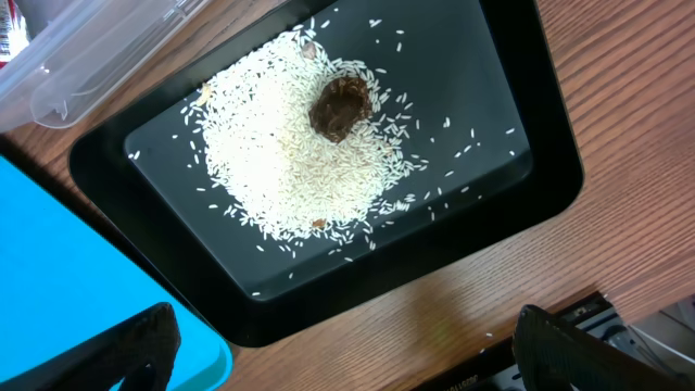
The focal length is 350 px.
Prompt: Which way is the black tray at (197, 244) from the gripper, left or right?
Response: Aligning the TCP with the black tray at (197, 244) requires a shift to the left.

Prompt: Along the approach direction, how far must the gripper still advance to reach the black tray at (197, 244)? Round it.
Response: Projected onto the approach axis, the distance from the fingertips to the black tray at (197, 244) comes to 16 centimetres.

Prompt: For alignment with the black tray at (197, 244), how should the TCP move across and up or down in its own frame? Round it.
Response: In the gripper's frame, pointing the fingers straight at the black tray at (197, 244) calls for a shift of 11 centimetres to the left and 8 centimetres down.

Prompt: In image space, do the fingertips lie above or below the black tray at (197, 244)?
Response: In the 2D image, the fingertips are below the black tray at (197, 244).

